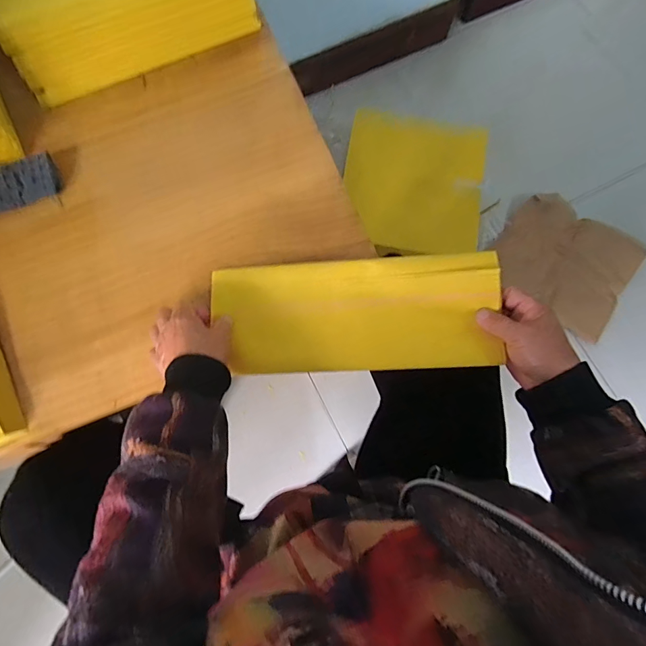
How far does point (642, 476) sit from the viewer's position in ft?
1.097

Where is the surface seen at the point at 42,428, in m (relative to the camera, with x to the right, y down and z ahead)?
(-0.321, 0.121, 0.434)

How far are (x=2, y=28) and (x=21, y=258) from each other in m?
0.269

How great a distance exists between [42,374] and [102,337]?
7.9 centimetres

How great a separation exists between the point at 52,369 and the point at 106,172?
0.262 metres

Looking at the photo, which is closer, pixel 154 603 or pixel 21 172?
pixel 154 603

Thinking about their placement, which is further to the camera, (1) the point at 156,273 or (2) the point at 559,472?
(1) the point at 156,273

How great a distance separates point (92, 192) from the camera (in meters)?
0.507

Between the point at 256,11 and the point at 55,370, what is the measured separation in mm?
543

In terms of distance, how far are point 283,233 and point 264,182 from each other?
0.076 metres

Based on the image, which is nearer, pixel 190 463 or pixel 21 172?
pixel 190 463

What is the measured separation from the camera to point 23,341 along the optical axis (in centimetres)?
45.3

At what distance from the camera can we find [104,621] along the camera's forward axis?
22.4 centimetres

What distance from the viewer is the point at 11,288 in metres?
0.467

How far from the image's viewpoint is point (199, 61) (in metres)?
0.557

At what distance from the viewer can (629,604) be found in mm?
161

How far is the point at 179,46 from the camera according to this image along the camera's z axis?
565 millimetres

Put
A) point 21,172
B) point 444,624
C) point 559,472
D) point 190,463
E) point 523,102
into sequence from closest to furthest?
point 444,624 < point 190,463 < point 559,472 < point 21,172 < point 523,102

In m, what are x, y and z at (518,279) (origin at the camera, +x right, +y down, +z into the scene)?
(0.491, -0.110, 1.033)

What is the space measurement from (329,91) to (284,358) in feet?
3.116

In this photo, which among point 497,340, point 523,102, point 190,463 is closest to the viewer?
point 190,463

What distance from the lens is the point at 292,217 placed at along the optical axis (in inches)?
19.67

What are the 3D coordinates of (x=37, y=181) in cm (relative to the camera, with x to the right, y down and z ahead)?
(-36.1, -17.8, 48.8)
